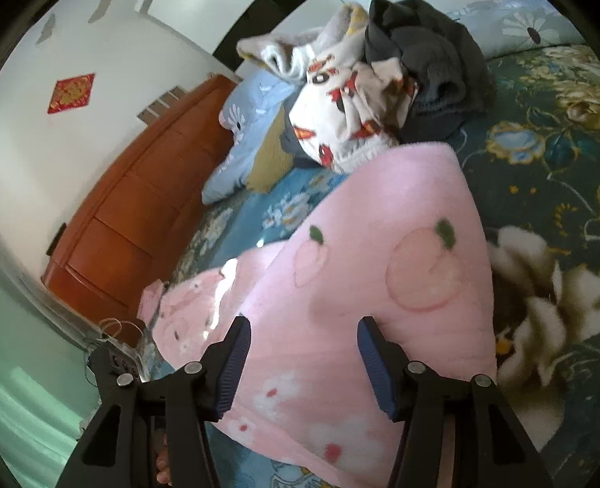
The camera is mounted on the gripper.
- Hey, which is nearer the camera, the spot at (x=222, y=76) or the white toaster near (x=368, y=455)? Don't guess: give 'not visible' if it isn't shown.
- not visible
